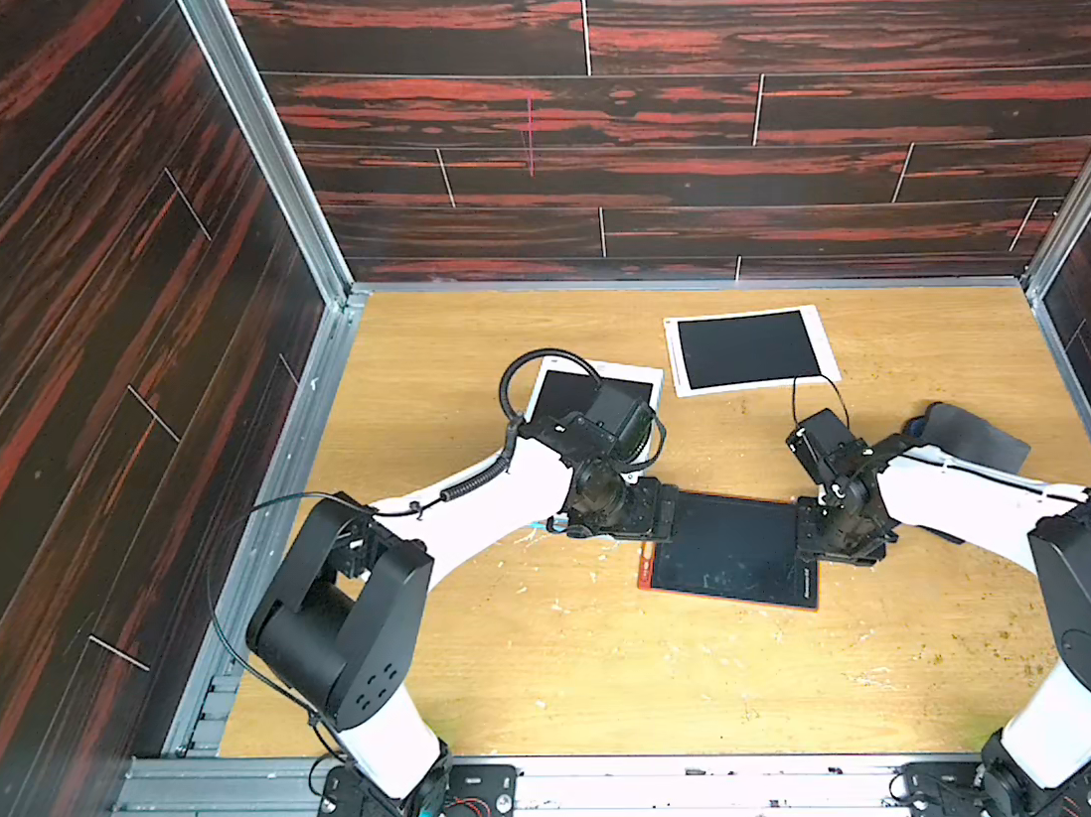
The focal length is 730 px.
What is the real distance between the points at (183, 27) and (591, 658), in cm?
89.6
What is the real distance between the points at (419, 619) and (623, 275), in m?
0.834
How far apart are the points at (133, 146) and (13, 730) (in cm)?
56.9
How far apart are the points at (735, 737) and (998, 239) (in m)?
0.863
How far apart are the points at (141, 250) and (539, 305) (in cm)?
56.5
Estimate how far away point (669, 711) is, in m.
0.817
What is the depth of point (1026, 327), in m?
1.168
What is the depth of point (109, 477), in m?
0.752
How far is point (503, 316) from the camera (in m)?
1.196
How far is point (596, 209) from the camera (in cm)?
112.4
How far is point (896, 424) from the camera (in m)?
1.048
